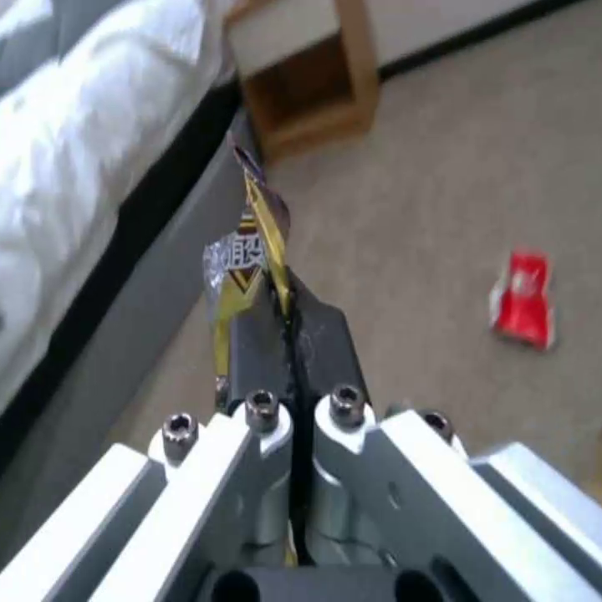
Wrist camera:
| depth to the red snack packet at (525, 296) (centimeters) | 68.3 |
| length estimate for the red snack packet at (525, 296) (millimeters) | 145 |
